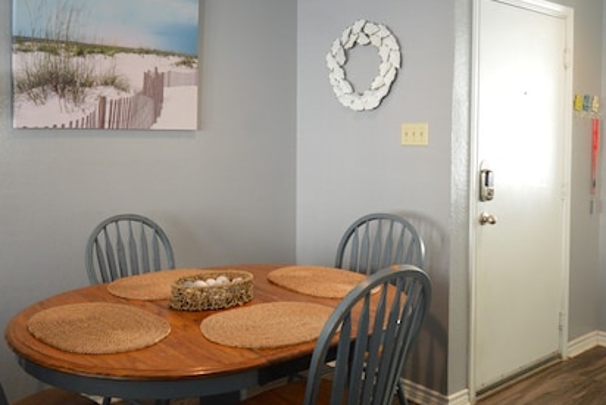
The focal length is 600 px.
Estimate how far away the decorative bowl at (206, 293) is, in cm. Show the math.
Edges: (170, 294), (253, 288)
Real size ≈ 27.7 cm
Size in the image = √((253 - 170)² + (294 - 288)²) = 83 px
Distance from the camera = focal length · real size / size in the image = 600 · 27.7 / 83 = 200.2 cm
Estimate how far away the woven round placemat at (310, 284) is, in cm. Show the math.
Edges: (266, 275), (357, 285)
Real size ≈ 35.6 cm
Size in the image = √((357 - 266)² + (285 - 275)²) = 92 px
Distance from the camera = focal length · real size / size in the image = 600 · 35.6 / 92 = 232.2 cm
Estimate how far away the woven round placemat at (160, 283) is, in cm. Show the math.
Edges: (106, 287), (201, 271)
Real size ≈ 36.1 cm
Size in the image = √((201 - 106)² + (287 - 271)²) = 96 px
Distance from the camera = focal length · real size / size in the image = 600 · 36.1 / 96 = 225.6 cm
